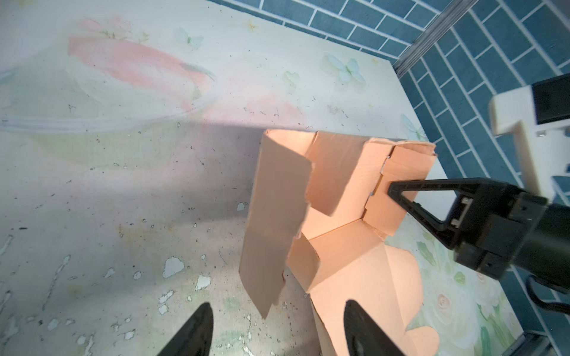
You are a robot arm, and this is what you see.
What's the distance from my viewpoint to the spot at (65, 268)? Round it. The estimated depth of the spot at (65, 268) from the camera is 18 cm.
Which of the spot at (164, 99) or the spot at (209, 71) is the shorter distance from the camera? Weighing the spot at (164, 99) against the spot at (209, 71) for camera distance, the nearer is the spot at (164, 99).
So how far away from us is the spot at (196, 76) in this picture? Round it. From where the picture was taken, the spot at (196, 76) is about 32 cm away.
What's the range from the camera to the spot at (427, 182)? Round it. The range from the camera to the spot at (427, 182) is 21 cm.
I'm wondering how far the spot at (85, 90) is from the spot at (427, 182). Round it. The vector from the spot at (427, 182) to the spot at (85, 90) has a length of 41 cm.
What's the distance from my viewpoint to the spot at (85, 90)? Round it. In this image, the depth of the spot at (85, 90) is roughly 25 cm.
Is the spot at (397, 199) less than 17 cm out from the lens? no
